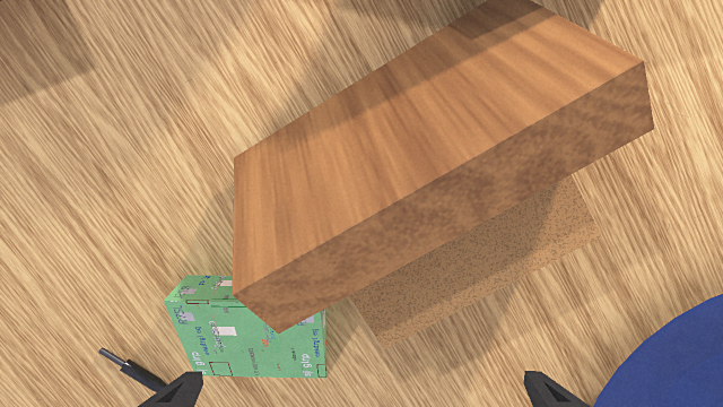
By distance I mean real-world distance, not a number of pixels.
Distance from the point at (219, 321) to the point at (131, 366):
83 mm
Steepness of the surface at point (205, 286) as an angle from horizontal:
90°
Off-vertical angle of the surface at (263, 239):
25°
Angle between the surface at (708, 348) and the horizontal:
18°
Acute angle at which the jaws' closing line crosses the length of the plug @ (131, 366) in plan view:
37°
